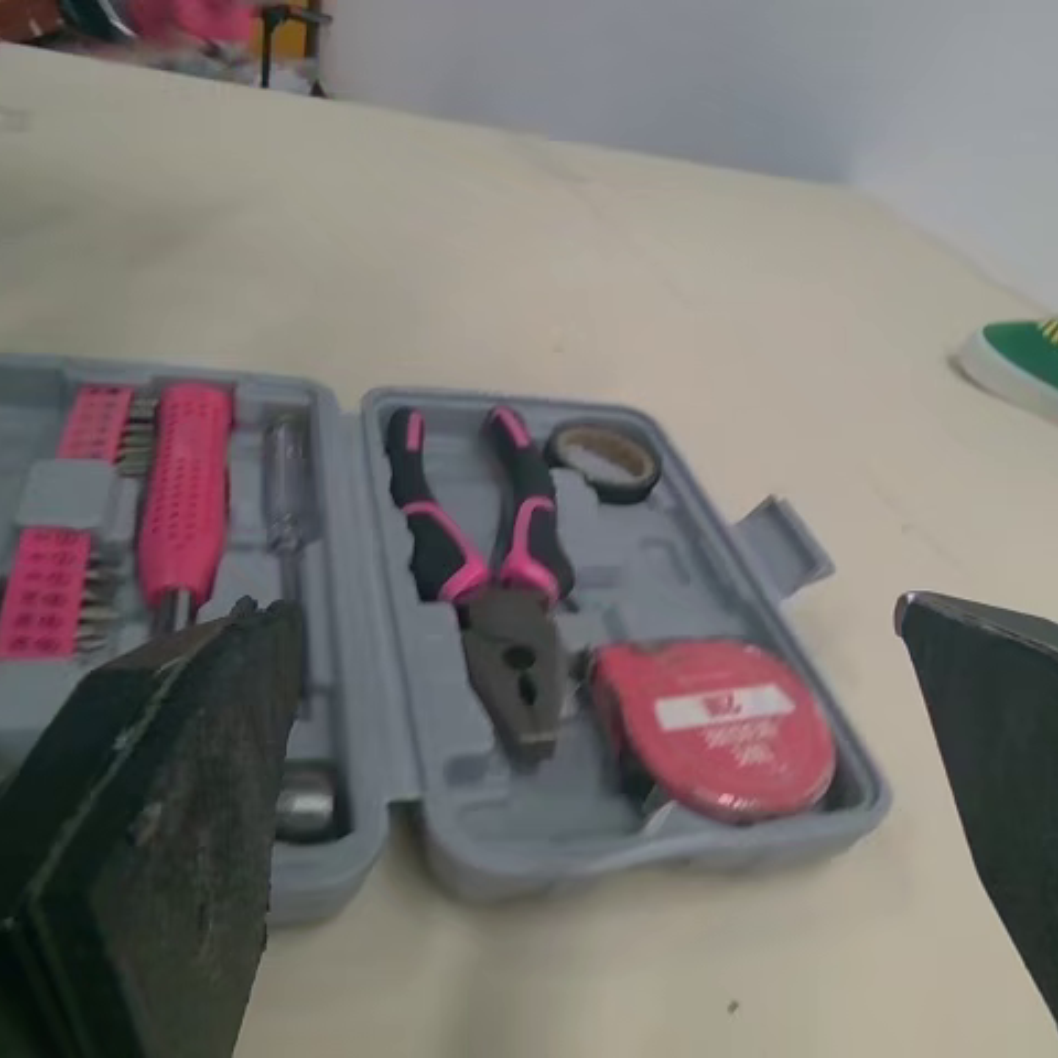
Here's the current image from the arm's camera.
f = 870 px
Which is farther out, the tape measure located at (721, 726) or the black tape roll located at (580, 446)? the black tape roll
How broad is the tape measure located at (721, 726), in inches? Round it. 2 inches
